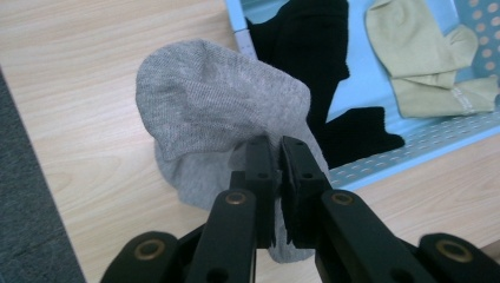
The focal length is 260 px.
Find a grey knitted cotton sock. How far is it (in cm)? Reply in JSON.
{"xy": [217, 99], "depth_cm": 10.1}
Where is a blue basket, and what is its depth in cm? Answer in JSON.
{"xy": [434, 136], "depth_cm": 25.1}
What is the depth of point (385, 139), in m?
0.26
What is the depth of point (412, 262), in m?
0.05
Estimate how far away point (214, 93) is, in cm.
10.0
